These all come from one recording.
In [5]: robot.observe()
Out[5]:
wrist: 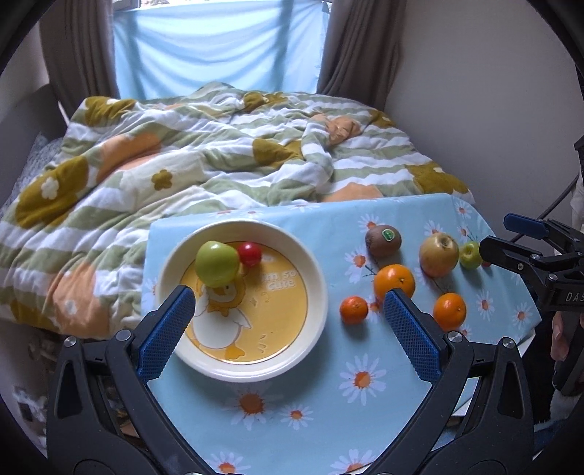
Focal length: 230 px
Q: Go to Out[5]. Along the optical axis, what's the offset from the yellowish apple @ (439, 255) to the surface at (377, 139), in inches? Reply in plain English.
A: Around 24.1 inches deeper.
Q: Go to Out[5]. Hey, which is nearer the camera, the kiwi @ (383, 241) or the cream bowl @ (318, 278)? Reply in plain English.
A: Closer: the cream bowl
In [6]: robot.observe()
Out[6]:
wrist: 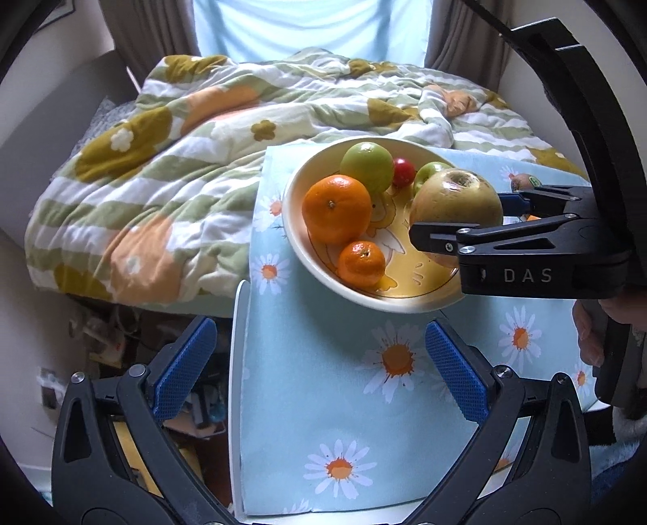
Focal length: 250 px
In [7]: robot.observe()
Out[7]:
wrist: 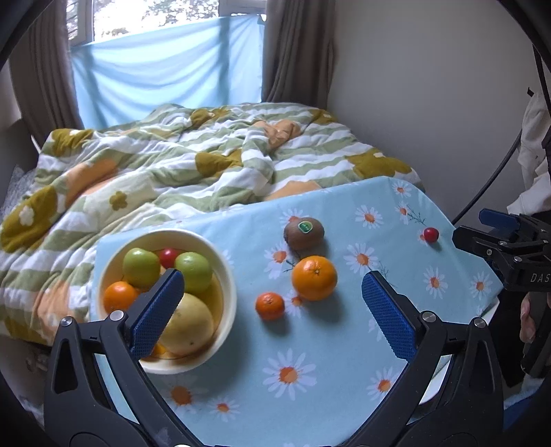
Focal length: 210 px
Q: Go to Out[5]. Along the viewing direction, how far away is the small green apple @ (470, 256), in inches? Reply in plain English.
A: The small green apple @ (470, 256) sits about 12.1 inches away.
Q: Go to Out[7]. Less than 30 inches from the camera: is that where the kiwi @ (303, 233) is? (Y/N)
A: Y
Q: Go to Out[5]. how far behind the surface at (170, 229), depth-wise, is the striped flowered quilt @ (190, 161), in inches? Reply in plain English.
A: Roughly 11.9 inches.
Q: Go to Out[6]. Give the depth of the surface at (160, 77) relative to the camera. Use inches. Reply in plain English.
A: It's about 24.8 inches away.
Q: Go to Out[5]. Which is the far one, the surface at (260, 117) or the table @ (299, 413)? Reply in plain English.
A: the surface at (260, 117)
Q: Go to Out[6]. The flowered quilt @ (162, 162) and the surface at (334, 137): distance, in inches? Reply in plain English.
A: Just about 17.9 inches.
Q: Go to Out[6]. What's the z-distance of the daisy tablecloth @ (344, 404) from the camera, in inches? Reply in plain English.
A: 6.2 inches or so.
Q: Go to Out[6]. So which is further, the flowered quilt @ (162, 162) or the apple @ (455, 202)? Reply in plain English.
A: The flowered quilt, I'd say.
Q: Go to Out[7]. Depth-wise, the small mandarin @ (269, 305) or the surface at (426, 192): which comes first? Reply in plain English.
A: The small mandarin @ (269, 305) is in front.
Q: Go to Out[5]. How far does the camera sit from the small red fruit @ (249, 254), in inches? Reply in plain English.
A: It's roughly 10.7 inches from the lens.
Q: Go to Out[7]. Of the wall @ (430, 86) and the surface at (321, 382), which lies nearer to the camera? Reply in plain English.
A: The surface at (321, 382) is the nearer one.
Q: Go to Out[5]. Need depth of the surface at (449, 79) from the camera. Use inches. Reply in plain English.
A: That's 28.1 inches.
